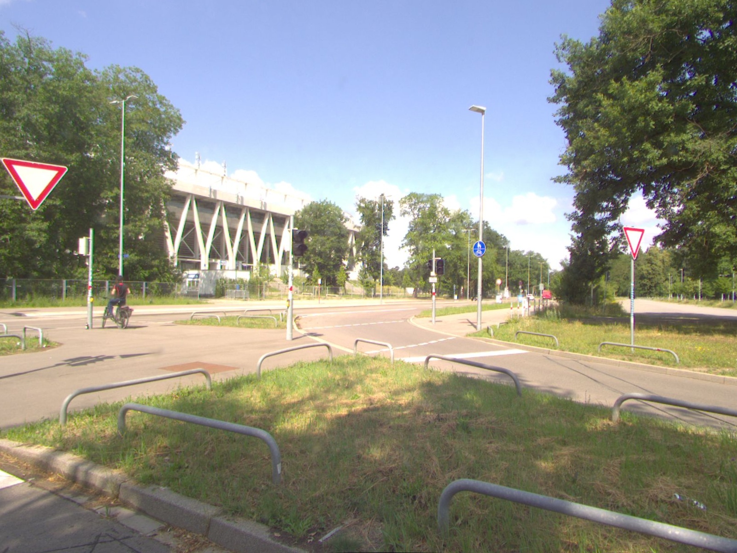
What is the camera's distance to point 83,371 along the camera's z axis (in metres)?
8.08

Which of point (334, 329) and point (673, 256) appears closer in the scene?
point (334, 329)

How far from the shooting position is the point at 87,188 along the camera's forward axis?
43.0 m

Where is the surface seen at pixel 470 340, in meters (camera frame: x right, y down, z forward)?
(3.29, 1.99, 14.47)

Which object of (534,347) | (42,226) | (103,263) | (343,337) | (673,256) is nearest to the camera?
(534,347)

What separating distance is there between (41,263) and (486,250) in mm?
38549

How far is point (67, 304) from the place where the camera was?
36326 millimetres

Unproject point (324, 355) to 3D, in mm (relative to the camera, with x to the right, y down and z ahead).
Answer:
(-960, 1686, 10024)

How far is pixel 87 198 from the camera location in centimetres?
4348

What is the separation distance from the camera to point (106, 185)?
4375 centimetres

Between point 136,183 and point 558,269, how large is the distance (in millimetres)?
39276

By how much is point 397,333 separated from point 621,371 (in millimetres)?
8363

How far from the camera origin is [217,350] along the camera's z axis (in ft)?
35.6

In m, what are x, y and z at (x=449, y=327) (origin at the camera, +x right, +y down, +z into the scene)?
(3.61, 2.16, 19.79)

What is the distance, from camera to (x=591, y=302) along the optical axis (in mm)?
31162

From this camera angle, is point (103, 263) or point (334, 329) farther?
point (103, 263)

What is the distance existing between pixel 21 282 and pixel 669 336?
145 ft

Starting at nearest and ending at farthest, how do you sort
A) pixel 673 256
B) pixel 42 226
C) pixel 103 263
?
1. pixel 673 256
2. pixel 42 226
3. pixel 103 263

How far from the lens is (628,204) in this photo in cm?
1741

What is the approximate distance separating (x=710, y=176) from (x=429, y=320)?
45.2 ft

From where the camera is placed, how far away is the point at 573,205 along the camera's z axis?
18.2m

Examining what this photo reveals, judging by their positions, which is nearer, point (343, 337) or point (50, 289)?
point (343, 337)

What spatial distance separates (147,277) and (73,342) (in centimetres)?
3966
